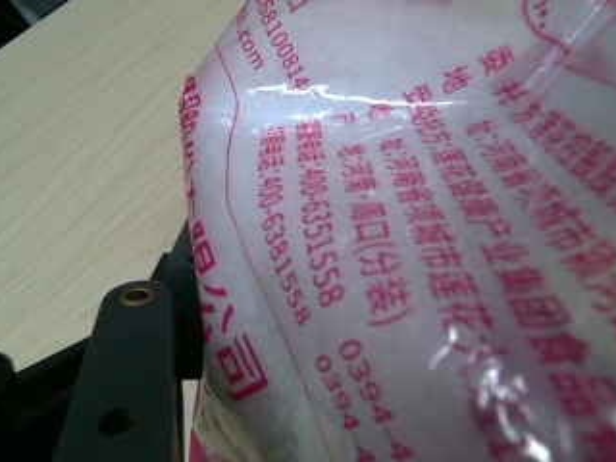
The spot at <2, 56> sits 14.5 inches from the camera.
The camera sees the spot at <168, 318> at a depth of 2.8 inches.
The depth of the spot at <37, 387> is 2.5 inches.
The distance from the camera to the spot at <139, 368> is 2.3 inches.
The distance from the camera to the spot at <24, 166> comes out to 10.5 inches.
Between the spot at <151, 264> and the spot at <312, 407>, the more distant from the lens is the spot at <151, 264>.
